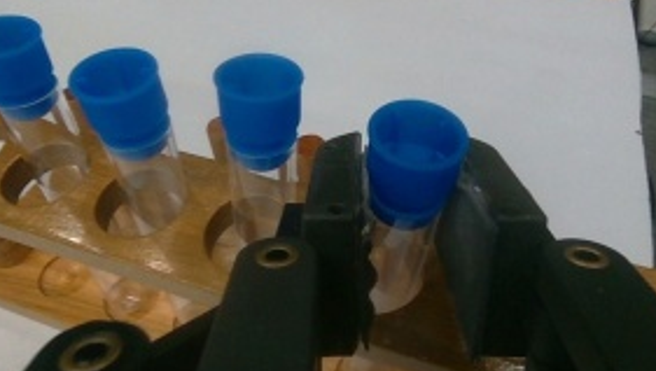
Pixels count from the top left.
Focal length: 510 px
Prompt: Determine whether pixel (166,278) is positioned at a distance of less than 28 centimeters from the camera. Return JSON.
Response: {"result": true}

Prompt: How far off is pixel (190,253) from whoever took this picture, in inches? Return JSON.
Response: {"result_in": 4.7}

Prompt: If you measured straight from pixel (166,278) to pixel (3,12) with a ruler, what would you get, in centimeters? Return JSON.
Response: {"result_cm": 32.8}

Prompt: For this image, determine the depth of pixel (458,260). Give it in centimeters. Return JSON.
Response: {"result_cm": 8.5}

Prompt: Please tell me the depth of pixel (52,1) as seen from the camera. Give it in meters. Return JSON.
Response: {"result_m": 0.353}

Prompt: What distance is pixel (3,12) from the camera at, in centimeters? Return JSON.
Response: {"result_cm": 34.9}

